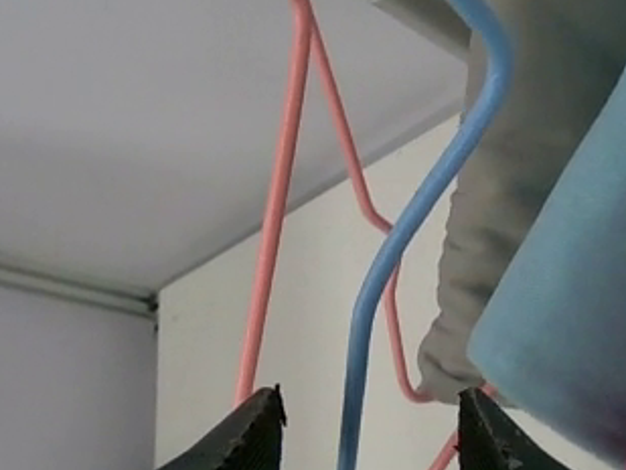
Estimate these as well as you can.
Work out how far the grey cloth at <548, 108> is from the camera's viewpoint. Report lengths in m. Around 0.301 m
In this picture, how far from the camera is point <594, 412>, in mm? Around 228 mm
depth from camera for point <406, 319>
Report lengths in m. Around 0.649 m
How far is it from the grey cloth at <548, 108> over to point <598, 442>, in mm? Around 132 mm
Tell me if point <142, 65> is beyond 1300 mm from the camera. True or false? False
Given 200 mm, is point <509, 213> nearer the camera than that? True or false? False
